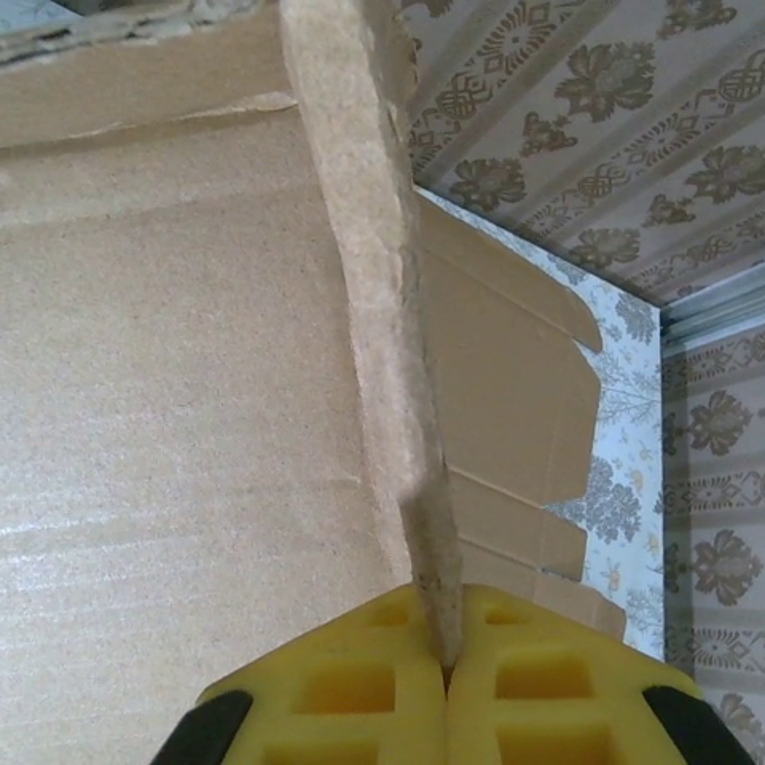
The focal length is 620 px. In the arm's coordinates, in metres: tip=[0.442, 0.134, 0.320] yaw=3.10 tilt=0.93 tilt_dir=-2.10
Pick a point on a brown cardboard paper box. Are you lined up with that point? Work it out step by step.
Brown cardboard paper box: at (152, 506)
Where the gripper would land if lowered vertically: (281, 616)
Gap right in the image ≈ -0.032 m
Gap up in the image ≈ 0.027 m
Image right, in the arm's axes = (cos(yaw), sin(yaw)) = (cos(3.10), sin(3.10)) = (-0.999, 0.042)
Image up, in the arm's axes = (-sin(yaw), cos(yaw)) = (-0.042, -0.999)
Move = gap right × image right + gap up × image up = -0.032 × (-0.999, 0.042) + 0.027 × (-0.042, -0.999) = (0.031, -0.028) m
New position = tip + move = (0.442, 0.134) + (0.031, -0.028) = (0.473, 0.106) m
Length of the move = √(0.031² + (-0.028)²) = 0.042 m
Lined up (within 0.02 m)? 0.042 ≥ 0.02, so no
